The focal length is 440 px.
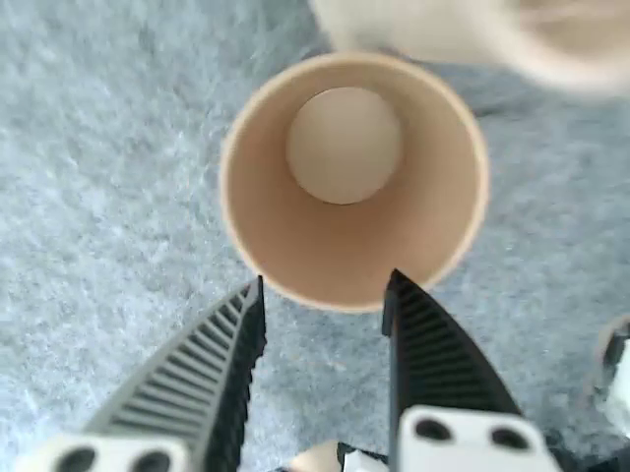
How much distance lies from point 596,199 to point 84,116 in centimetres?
23.9

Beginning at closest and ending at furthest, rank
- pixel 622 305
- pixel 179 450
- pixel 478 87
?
pixel 179 450 < pixel 478 87 < pixel 622 305

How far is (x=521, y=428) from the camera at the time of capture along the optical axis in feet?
0.247

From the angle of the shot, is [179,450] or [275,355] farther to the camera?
[275,355]

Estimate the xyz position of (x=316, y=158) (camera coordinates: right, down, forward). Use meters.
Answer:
(0.001, -0.037, 0.205)

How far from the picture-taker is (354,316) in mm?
236

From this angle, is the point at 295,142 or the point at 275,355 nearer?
the point at 295,142

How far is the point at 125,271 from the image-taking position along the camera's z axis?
0.230 metres

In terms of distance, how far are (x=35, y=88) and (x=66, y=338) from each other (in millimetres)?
133

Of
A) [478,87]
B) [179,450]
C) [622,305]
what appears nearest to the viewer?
[179,450]

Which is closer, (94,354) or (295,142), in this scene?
(295,142)

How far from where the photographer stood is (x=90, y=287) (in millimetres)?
234

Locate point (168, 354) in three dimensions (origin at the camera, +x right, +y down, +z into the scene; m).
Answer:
(-0.032, 0.025, 0.097)

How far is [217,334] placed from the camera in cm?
10.4

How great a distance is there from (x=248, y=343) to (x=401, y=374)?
0.039 metres

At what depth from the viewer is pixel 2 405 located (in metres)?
0.265

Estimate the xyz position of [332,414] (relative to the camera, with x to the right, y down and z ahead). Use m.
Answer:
(0.011, 0.103, 0.261)

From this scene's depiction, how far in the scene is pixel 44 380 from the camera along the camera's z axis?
0.258 meters

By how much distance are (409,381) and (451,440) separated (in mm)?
18

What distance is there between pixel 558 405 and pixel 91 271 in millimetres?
270

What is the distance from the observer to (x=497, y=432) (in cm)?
7.5

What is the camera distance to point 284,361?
24.8 centimetres

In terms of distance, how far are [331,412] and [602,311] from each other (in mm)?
157
